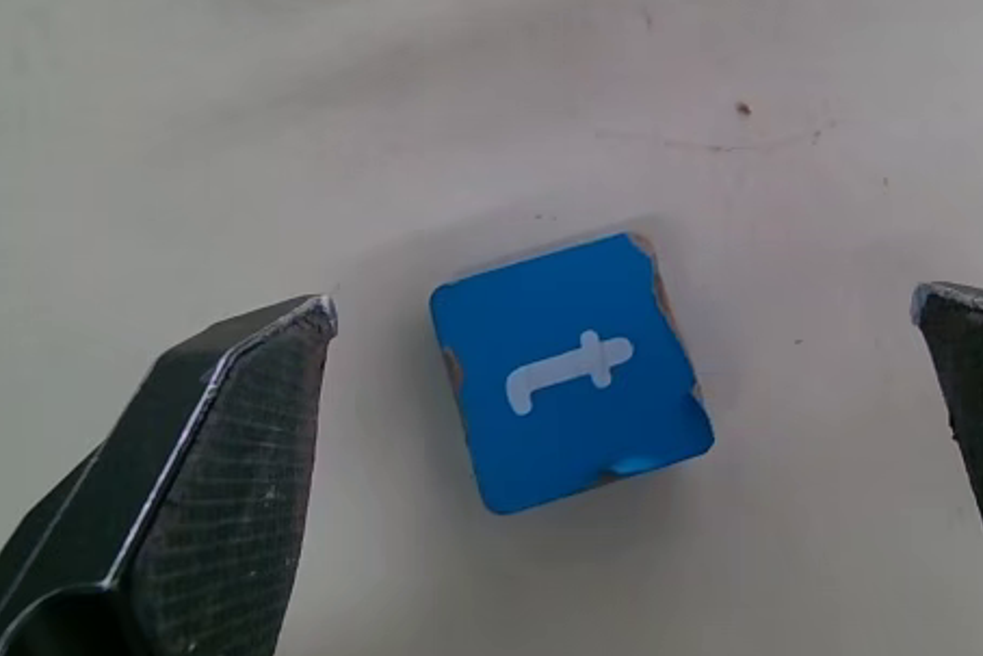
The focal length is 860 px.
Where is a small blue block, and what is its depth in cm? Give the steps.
Position in the image: (574, 384)
Opposite edges: (535, 259), (601, 478)
Size in pixels = sqrt((601 - 535)**2 + (478 - 259)**2) = 229 px
True size ~ 2.9 cm
Depth = focal length * true size / size in pixels = 860 * 2.9 / 229 = 10.9 cm
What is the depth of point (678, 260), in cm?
12.1
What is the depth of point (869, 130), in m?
0.127
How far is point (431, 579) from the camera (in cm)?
10.8
